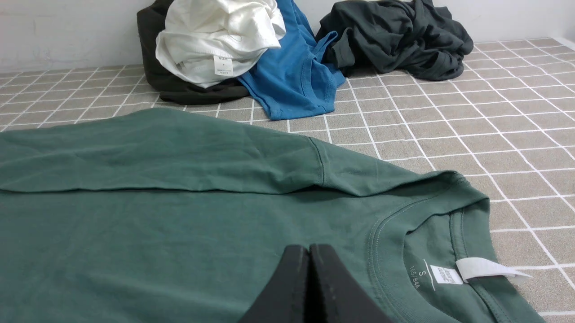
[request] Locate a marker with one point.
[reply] I'd need a view that shows the marker, and this one doesn't.
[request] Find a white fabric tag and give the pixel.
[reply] (481, 268)
